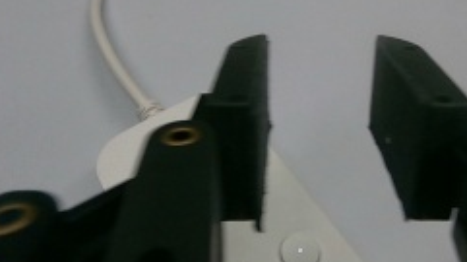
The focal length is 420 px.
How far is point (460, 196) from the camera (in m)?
0.079
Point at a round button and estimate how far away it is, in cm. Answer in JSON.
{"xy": [299, 245], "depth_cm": 15.8}
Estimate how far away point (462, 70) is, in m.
0.258
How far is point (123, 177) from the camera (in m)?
0.171
